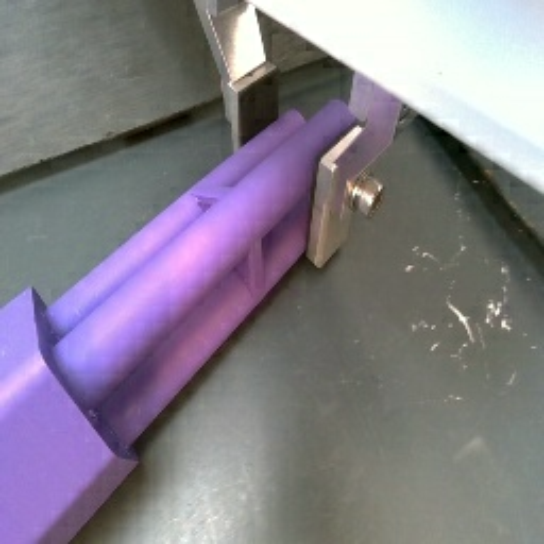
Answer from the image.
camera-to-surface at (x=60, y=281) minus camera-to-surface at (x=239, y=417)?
That's about 1.0 inches.
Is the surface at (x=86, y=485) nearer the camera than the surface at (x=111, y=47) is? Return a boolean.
true
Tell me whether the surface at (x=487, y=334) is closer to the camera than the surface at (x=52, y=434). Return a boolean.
false
